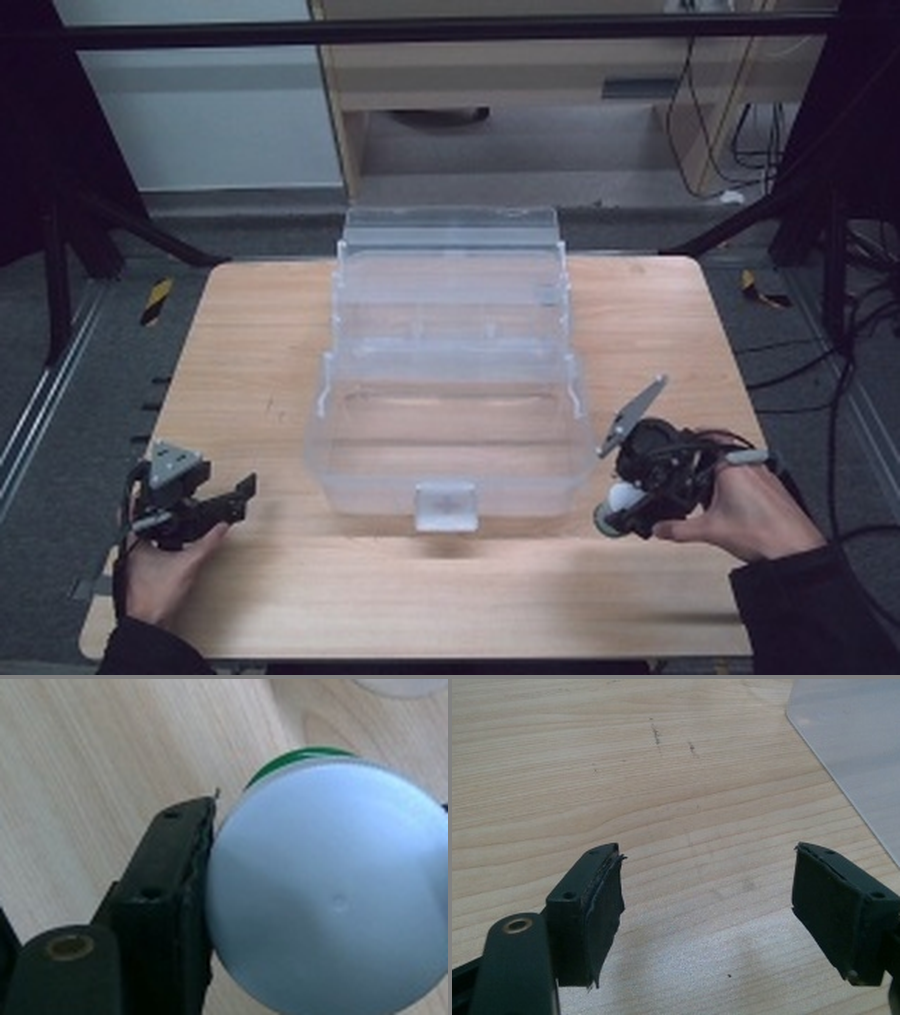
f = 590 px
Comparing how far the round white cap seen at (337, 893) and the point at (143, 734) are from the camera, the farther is the point at (143, 734).
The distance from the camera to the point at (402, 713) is 0.209 metres.
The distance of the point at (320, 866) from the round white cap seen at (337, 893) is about 0.005 metres.
